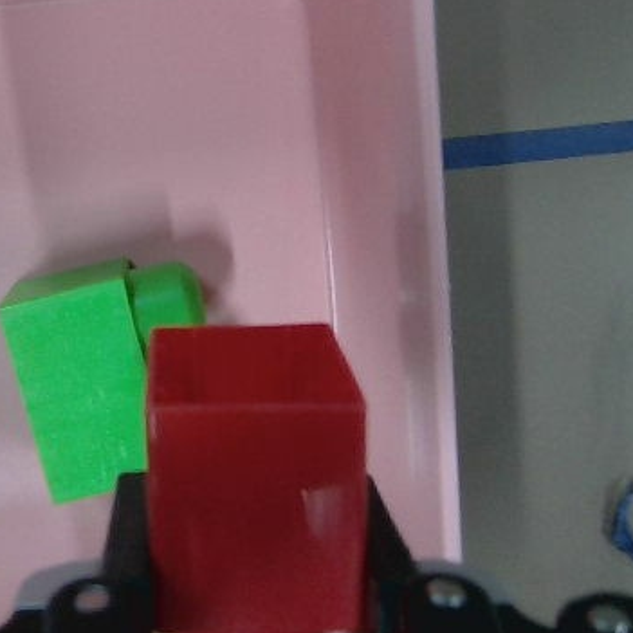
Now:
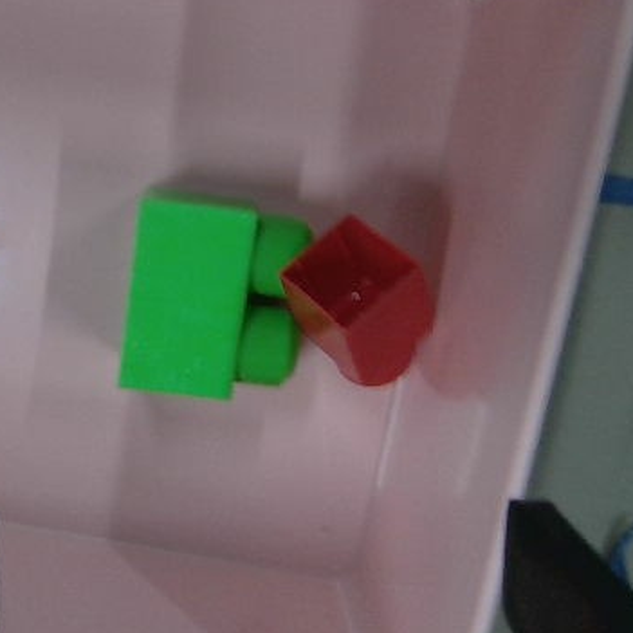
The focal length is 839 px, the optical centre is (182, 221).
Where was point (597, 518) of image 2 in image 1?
[590, 490]
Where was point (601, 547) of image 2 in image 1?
[598, 523]
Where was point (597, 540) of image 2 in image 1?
[594, 515]
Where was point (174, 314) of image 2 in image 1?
[71, 406]
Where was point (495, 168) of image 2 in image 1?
[358, 173]
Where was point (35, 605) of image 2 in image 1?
out of view
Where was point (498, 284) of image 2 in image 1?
[385, 302]
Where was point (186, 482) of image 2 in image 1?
hidden
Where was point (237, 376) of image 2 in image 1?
hidden
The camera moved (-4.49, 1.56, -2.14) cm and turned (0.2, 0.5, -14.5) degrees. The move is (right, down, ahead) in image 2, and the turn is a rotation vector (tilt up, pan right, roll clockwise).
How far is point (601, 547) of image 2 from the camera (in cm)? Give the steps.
Same point in image 1: (598, 523)
Lens distortion: small
Without the rotation = (598, 523) rotated by (-0.2, -0.5, 14.5) degrees = (501, 619)
Disparity in x = 501 - 601 = -100 px
Pixels from centre = 501 - 182 = 319 px
Depth = (focal length × move right - pixels from centre × move ahead) / disparity = (839 × (-4.49) - 319 × (-2.14)) / (-100) = (-3767.11 - (-682.66)) / (-100) = -3084.45 / (-100) = 30.8 cm
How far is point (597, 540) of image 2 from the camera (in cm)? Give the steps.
Same point in image 1: (594, 515)
Lens distortion: small
Without the rotation = (594, 515) rotated by (-0.2, -0.5, 14.5) degrees = (499, 610)
Disparity in x = 499 - 597 = -98 px
Pixels from centre = 499 - 182 = 317 px
Depth = (focal length × move right - pixels from centre × move ahead) / disparity = (839 × (-4.49) - 317 × (-2.14)) / (-98) = (-3767.11 - (-678.38)) / (-98) = -3088.73 / (-98) = 31.5 cm
